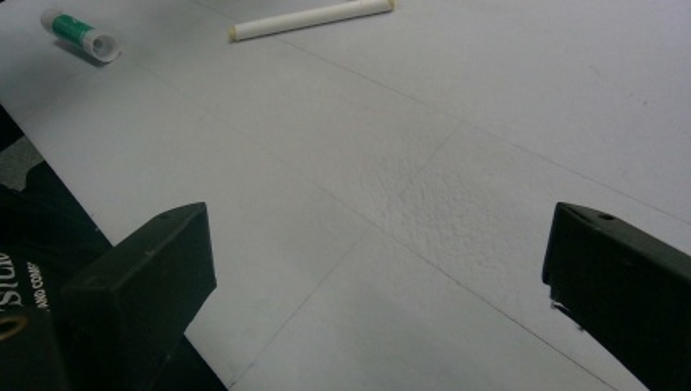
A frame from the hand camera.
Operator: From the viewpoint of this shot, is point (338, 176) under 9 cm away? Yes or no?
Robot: No.
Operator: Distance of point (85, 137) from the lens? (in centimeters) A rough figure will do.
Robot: 28
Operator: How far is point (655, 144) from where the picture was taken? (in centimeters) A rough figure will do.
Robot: 20
